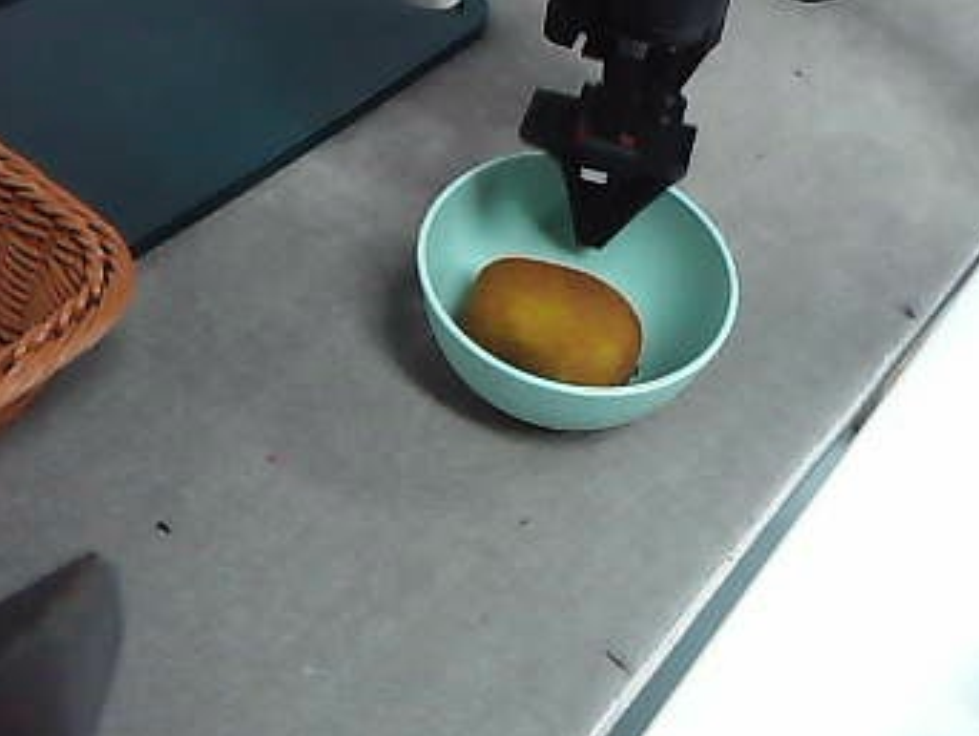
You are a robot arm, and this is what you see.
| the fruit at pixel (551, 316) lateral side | Left. |
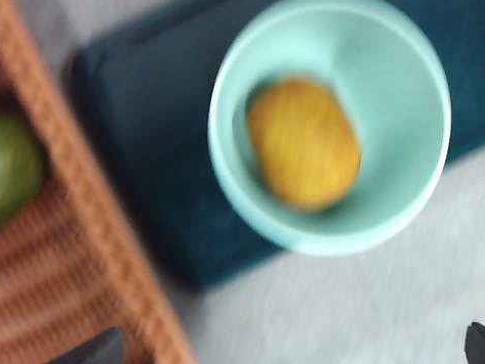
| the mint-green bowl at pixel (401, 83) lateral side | Right. |
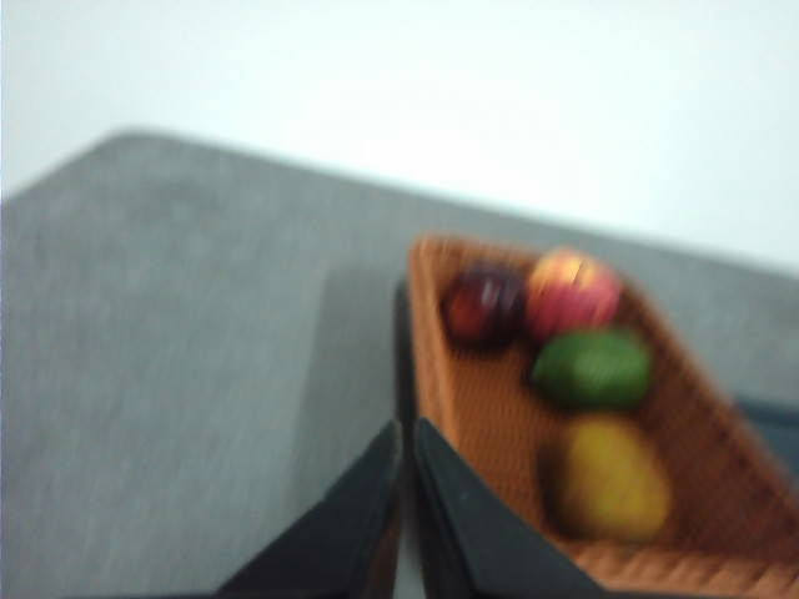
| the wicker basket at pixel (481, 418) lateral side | Right. |
